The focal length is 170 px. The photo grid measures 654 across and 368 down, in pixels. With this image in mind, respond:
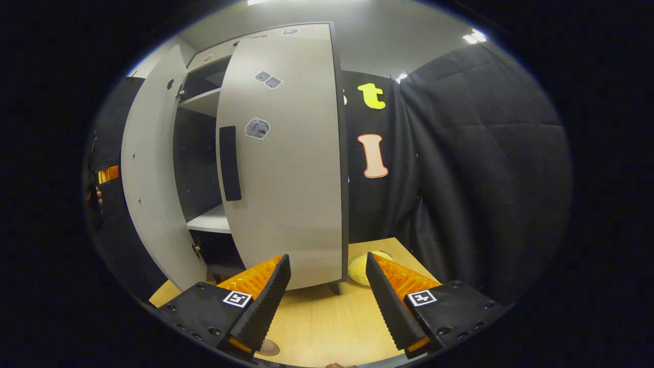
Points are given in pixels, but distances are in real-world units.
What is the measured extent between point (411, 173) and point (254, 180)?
38.75 inches

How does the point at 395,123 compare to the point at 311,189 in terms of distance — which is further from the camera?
the point at 395,123

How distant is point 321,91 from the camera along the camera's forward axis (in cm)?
30.3

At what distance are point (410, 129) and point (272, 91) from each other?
104.7 centimetres

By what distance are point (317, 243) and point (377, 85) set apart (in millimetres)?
1293

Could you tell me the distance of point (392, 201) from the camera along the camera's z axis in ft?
3.310

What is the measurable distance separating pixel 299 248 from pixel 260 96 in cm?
40.1

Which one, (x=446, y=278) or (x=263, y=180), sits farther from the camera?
(x=446, y=278)

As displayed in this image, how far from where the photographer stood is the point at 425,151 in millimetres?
891

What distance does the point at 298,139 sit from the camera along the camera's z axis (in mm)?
317

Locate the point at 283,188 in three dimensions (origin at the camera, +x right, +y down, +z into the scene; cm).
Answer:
(-9.1, 0.2, 32.8)

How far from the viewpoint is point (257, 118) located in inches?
11.13

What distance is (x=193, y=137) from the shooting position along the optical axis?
0.433 meters

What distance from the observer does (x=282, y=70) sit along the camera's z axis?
0.268m

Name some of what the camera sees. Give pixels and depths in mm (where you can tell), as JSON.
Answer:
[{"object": "cabinet", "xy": [204, 102], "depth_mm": 358}, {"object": "small brown disc", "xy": [268, 348]}, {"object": "wooden table", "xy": [327, 317]}]

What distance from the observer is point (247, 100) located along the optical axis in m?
0.266

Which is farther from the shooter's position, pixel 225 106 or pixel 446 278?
pixel 446 278

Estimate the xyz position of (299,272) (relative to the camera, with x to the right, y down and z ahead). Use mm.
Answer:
(-76, 256, 381)
